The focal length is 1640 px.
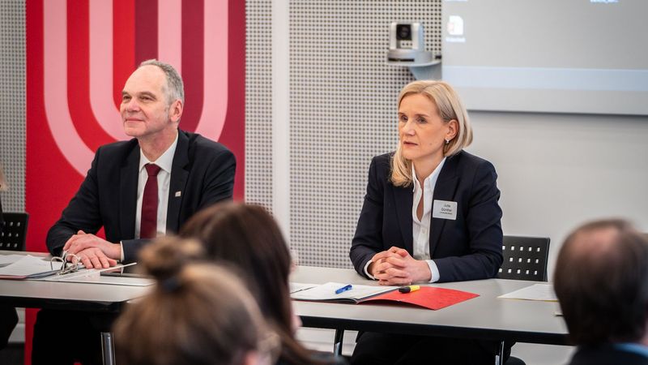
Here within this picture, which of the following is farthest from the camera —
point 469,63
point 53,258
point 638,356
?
point 469,63

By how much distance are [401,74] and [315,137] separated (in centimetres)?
73

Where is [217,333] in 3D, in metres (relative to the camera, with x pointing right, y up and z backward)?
(-0.14, -0.20, -2.22)

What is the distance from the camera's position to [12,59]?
37.2ft

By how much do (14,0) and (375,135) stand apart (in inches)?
109

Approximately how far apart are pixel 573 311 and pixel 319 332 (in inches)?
293

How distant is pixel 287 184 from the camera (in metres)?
10.7

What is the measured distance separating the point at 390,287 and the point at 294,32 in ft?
15.5

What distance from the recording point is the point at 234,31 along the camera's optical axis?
1071 centimetres

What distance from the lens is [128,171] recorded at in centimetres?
770

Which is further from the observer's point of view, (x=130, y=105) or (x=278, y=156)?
(x=278, y=156)

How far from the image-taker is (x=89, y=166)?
11258mm

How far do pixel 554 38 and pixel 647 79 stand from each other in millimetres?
602

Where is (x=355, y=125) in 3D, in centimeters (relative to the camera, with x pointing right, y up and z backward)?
(20, 36, -1046)

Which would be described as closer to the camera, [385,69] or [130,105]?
[130,105]

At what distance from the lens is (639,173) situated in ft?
31.5

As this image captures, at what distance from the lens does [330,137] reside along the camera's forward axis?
10.5m

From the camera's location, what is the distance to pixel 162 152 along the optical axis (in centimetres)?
782

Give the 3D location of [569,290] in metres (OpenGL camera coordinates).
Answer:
(0.47, -0.21, -3.13)

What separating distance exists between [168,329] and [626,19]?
7376mm

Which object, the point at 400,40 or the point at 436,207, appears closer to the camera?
the point at 436,207

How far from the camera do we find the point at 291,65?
1054 centimetres

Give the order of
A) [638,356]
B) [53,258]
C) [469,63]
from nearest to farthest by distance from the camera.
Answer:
[638,356], [53,258], [469,63]
